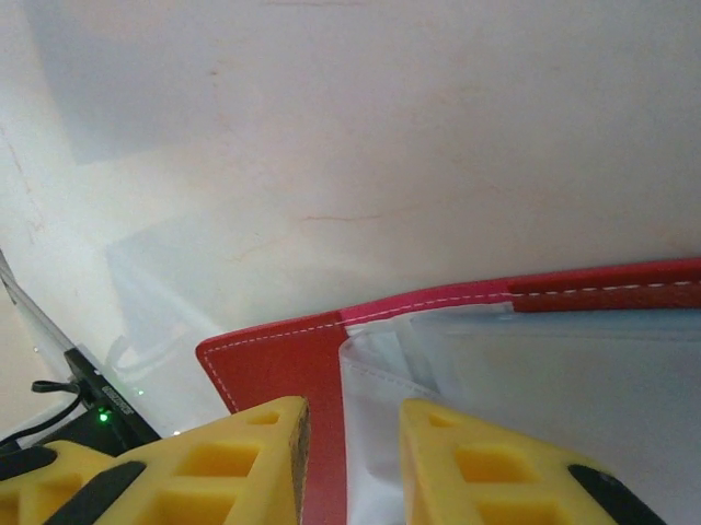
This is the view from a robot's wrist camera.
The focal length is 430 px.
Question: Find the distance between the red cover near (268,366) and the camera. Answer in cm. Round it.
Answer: 15 centimetres

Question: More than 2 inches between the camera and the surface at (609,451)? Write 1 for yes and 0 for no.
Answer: 1

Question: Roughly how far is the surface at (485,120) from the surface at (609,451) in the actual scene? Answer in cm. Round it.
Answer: 7 centimetres

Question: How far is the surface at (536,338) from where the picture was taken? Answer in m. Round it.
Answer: 0.08 metres

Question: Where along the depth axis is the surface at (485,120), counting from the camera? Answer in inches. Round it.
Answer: 3 inches

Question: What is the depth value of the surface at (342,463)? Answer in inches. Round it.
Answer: 6 inches

